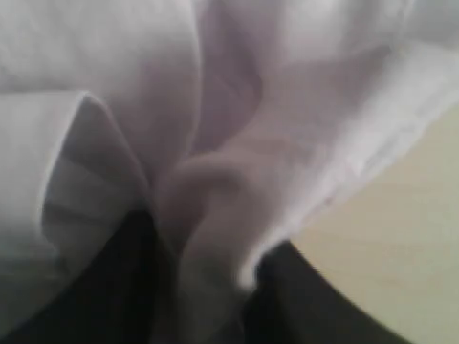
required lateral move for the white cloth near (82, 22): Left
